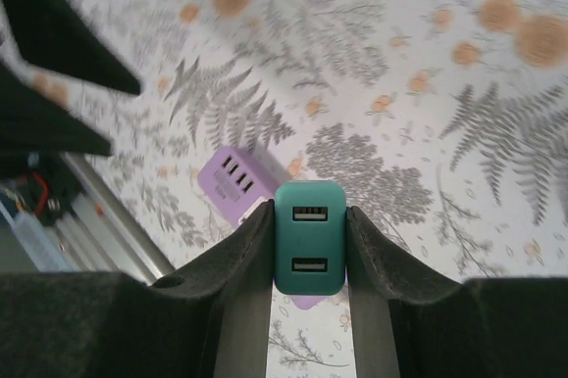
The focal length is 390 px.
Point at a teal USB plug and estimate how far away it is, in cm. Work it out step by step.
Pixel: (310, 208)
Opposite edges: (310, 181), (310, 294)
Span in the image = 294 - 181 = 113 px
Real span ≈ 3.9 cm
Distance from the camera = focal length × real span / span in the image = 390 × 3.9 / 113 = 13.5 cm
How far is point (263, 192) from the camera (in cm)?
33.4
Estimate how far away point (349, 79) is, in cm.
34.6
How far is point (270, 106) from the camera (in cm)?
37.2
